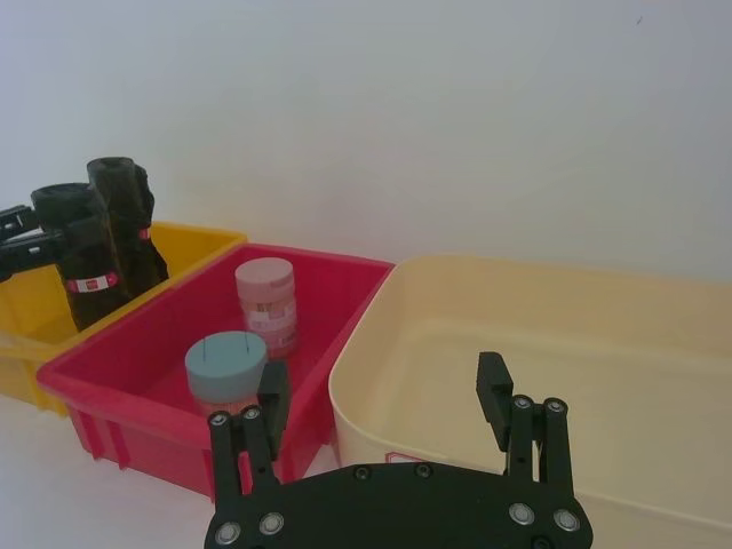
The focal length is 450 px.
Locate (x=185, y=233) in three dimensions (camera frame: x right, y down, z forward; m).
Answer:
(-0.206, -0.045, 0.508)

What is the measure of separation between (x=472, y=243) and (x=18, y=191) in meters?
0.703

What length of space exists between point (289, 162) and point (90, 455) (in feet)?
1.148

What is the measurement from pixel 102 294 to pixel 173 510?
0.572ft

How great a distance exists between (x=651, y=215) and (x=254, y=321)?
0.383m

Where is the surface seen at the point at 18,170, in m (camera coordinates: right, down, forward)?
(-0.535, -0.158, 0.681)

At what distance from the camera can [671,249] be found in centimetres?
43.4

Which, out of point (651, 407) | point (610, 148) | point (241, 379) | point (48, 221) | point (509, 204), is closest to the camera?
point (241, 379)

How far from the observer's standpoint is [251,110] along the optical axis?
514mm

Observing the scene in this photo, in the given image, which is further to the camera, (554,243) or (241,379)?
(554,243)

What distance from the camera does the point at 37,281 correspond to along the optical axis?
424 millimetres

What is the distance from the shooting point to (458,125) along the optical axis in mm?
447

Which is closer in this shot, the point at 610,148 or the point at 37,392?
the point at 37,392

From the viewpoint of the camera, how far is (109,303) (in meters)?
0.356

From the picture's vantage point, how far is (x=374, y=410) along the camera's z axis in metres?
0.350

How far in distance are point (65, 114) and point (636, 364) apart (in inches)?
29.39

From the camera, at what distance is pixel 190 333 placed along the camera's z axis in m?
0.398

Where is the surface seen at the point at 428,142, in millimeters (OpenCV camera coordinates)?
(62, -136, 464)

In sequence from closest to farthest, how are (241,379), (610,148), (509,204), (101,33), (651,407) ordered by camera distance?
1. (241,379)
2. (651,407)
3. (610,148)
4. (509,204)
5. (101,33)

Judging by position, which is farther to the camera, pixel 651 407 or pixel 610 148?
pixel 610 148

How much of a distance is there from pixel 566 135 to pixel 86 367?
44.1 centimetres

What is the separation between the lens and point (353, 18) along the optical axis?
0.436 meters

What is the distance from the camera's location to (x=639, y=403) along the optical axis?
35.8 cm
